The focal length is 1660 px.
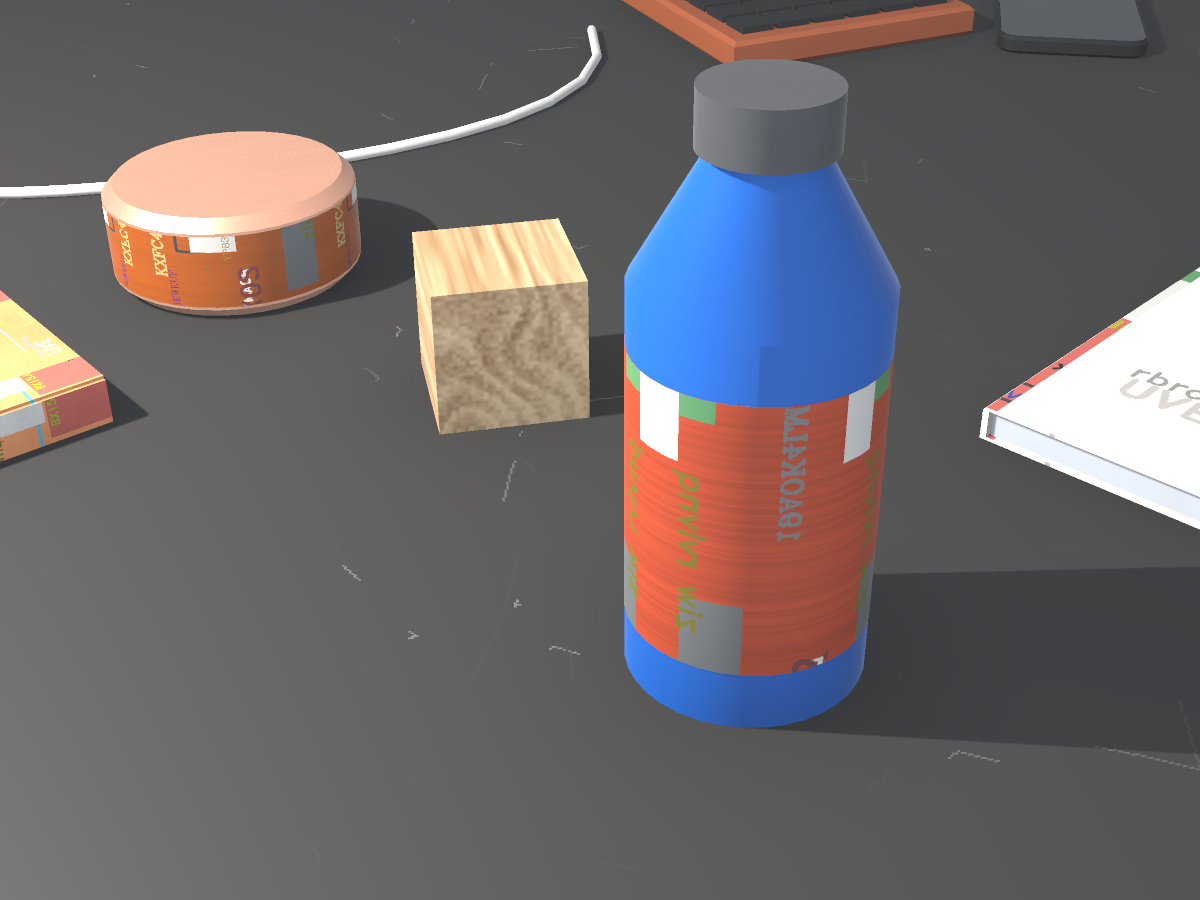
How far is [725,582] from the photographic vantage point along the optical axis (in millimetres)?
352

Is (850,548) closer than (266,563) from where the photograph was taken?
Yes

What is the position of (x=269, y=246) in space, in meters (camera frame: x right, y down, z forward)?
(-0.107, -0.066, 0.536)

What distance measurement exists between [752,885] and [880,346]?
0.111m

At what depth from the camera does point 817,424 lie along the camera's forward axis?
33.3 centimetres

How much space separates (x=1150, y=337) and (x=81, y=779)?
335mm

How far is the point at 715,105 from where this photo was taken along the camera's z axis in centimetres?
31.6

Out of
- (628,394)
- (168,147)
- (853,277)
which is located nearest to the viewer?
(853,277)

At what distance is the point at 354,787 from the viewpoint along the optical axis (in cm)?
35.7

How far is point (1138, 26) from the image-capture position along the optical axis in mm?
778

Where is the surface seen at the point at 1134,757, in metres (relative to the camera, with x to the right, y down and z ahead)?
(0.117, 0.067, 0.363)

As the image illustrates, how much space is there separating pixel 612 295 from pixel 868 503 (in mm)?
220

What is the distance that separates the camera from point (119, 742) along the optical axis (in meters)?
0.370

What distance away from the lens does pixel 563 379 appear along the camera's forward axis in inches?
18.95

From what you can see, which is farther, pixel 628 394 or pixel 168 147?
pixel 168 147

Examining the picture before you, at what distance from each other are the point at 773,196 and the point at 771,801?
0.420 feet

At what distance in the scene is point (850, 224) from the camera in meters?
0.328

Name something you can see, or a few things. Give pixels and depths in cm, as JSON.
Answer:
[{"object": "cube", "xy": [502, 325], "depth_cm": 46.8}]
